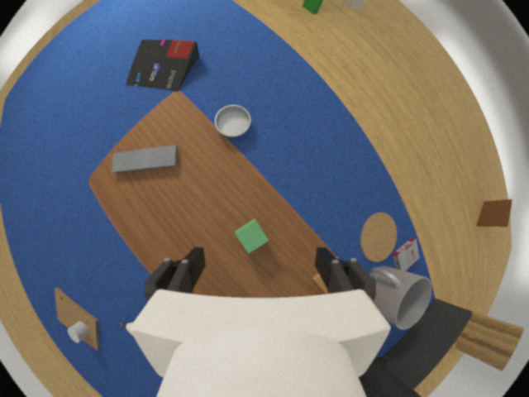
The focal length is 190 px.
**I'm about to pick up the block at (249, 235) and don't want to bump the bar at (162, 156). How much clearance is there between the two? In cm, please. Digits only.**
14.1

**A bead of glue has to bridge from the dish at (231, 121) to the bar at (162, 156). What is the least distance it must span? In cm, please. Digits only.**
7.2

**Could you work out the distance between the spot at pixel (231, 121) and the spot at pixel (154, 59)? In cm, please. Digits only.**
22.2

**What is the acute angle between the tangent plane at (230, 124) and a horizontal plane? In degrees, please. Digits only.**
0

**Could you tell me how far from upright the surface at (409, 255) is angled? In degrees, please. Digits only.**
90

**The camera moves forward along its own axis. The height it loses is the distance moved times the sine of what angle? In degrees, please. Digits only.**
82

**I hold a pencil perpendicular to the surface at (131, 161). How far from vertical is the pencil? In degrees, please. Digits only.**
0

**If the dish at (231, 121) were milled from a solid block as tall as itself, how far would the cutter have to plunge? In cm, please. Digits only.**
1.3

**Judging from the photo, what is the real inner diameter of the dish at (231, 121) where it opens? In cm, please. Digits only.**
5.5

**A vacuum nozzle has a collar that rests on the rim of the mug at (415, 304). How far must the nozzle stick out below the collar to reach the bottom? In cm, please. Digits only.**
10.4

